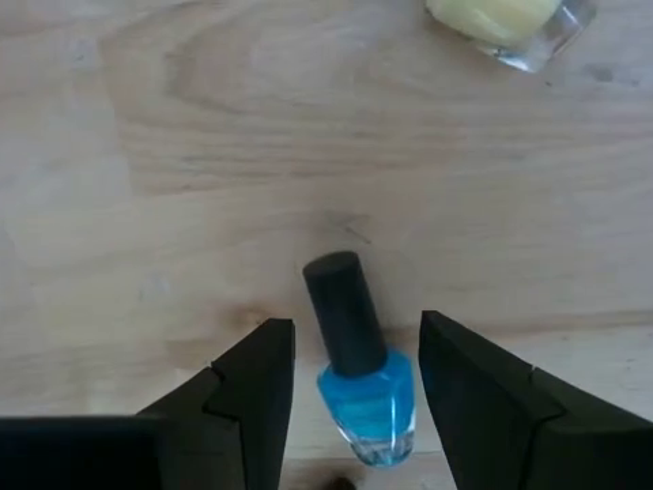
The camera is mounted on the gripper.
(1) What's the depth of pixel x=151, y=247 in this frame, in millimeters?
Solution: 139 mm.
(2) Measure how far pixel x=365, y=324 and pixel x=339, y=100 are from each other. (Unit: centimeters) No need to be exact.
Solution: 6 cm.
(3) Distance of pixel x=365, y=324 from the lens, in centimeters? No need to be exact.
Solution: 12 cm.
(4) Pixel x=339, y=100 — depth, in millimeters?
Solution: 119 mm.
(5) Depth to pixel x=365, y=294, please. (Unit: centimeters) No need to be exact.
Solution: 12 cm.
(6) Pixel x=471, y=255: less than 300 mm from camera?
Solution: Yep.
